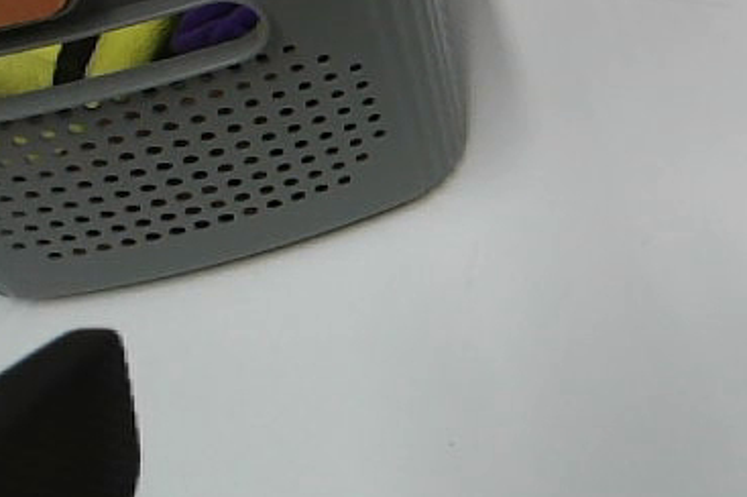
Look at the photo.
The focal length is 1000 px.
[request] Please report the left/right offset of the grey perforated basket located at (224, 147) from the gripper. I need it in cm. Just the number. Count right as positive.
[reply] -10.8
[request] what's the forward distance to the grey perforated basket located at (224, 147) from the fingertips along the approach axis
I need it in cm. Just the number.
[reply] 24.8
